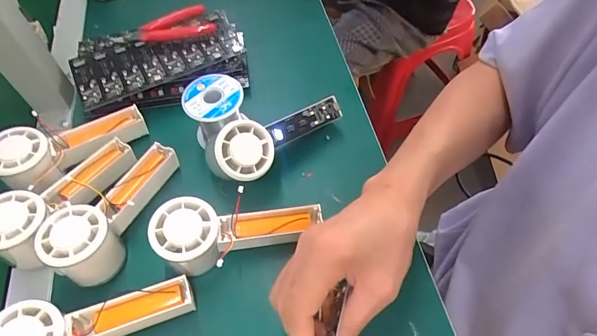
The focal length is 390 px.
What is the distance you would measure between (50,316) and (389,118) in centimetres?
103.3

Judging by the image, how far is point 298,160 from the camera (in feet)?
1.39

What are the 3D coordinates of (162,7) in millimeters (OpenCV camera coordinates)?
(-228, -269, 656)

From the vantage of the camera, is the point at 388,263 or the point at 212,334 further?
the point at 212,334

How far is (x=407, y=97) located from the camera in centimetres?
114.2

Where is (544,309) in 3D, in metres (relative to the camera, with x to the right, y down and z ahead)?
(0.178, 0.102, 0.283)

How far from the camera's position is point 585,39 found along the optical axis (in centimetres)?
27.5

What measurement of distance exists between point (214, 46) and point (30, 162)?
239mm

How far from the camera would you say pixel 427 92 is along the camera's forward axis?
1.19 meters

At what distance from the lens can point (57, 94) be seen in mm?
459

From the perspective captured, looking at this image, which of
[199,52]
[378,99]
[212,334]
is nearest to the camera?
[212,334]

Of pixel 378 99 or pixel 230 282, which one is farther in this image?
pixel 378 99

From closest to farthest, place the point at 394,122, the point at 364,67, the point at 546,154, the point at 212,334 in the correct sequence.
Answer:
the point at 546,154
the point at 212,334
the point at 364,67
the point at 394,122

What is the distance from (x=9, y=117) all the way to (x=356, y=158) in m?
0.56

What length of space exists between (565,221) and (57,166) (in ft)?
1.51

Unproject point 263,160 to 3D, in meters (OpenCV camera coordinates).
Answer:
(-0.034, -0.007, 0.379)

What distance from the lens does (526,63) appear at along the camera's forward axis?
330 millimetres

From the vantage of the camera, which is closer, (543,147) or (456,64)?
(543,147)

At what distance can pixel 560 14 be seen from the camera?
0.976 ft

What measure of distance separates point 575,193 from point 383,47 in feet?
2.09

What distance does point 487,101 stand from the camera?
0.36 metres

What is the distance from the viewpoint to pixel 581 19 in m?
0.28

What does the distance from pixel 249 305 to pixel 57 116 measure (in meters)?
0.33
